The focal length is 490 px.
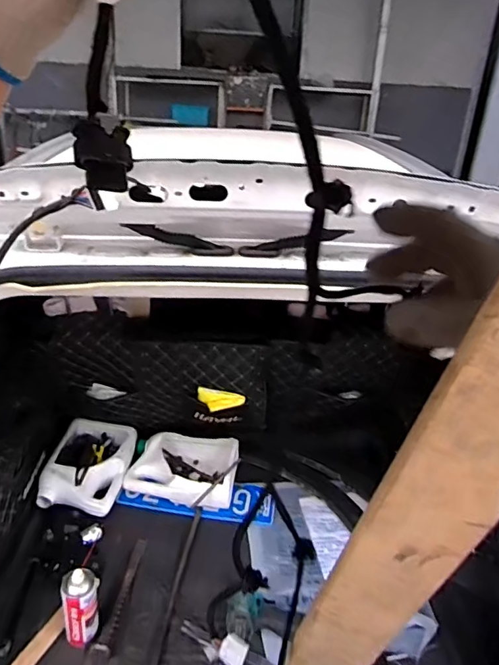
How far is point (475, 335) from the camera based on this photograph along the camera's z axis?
0.717 feet

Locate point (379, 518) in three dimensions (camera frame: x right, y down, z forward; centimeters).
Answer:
(8.0, 11.4, 30.9)

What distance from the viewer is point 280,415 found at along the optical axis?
5.029 ft

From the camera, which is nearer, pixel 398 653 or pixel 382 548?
pixel 382 548

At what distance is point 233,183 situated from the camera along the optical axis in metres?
0.731

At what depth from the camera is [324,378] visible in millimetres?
1413

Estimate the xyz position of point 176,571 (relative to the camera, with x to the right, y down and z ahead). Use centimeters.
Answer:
(-17.4, 56.8, 119.0)

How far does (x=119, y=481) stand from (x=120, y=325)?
0.426m

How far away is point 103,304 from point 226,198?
662 mm

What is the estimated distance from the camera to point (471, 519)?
0.976ft

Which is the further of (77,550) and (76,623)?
(77,550)

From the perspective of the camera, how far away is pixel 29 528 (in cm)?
124.2

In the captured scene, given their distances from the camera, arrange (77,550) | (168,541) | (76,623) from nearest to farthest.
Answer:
1. (76,623)
2. (77,550)
3. (168,541)

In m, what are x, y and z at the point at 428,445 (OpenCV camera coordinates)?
(0.094, 0.059, 0.263)

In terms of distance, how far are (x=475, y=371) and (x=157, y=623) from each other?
3.546 ft

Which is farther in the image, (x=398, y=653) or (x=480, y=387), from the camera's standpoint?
(x=398, y=653)

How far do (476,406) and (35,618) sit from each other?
1.144 meters

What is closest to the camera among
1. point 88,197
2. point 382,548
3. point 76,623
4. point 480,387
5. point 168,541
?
point 480,387

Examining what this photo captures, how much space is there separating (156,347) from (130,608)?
0.592 m

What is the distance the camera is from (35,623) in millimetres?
1050

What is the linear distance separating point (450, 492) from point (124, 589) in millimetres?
1048

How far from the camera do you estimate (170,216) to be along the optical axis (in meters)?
0.789

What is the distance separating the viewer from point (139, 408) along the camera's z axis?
1393 millimetres
